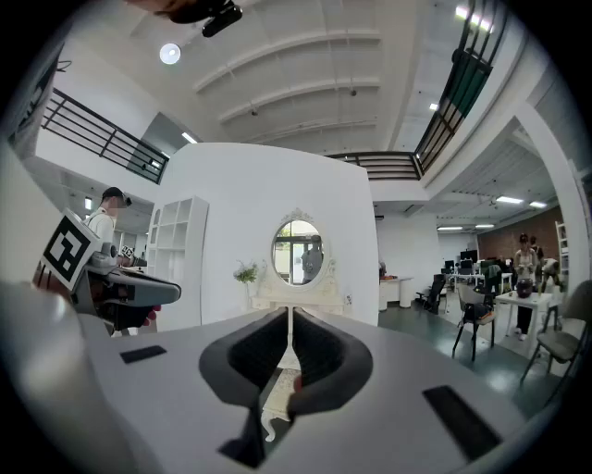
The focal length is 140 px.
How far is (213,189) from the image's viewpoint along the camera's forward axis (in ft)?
5.375

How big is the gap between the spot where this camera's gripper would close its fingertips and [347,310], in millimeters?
1035

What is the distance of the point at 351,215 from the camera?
1.112 metres

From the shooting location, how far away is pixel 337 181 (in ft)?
3.921

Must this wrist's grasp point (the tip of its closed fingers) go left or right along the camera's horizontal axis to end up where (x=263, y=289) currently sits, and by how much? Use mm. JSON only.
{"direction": "left", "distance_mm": 253}

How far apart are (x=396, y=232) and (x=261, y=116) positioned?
541.1cm

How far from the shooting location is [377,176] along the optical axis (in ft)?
8.585

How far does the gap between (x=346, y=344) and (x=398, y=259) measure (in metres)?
4.025

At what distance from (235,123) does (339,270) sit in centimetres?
559.9

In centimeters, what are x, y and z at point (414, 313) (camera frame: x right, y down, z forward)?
(259.1, 158.4, 221.0)

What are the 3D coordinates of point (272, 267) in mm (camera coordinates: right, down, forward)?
(-179, 241, 1179)

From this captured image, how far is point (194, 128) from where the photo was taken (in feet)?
10.139

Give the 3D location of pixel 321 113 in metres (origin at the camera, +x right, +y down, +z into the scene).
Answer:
(0.904, -4.029, 3.550)

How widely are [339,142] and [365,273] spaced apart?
534.2cm

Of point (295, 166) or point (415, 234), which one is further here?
point (415, 234)

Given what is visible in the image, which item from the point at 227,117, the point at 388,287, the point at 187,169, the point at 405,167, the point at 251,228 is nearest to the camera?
the point at 251,228

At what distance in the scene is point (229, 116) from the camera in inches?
137.70

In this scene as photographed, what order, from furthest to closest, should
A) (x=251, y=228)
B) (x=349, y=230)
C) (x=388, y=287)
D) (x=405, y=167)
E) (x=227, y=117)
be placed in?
(x=227, y=117) > (x=388, y=287) > (x=405, y=167) > (x=251, y=228) > (x=349, y=230)

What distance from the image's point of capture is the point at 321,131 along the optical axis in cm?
416.3

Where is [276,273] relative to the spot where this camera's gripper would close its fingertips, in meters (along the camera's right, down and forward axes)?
(-0.138, 0.240, 1.057)

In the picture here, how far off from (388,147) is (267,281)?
5241mm

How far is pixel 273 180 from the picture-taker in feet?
4.487

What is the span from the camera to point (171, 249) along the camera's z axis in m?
1.345

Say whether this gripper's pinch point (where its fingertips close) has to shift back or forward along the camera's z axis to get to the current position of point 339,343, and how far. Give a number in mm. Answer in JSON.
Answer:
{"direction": "back", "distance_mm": 48}

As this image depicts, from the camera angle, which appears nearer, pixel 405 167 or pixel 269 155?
pixel 269 155

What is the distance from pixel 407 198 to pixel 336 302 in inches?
105.39
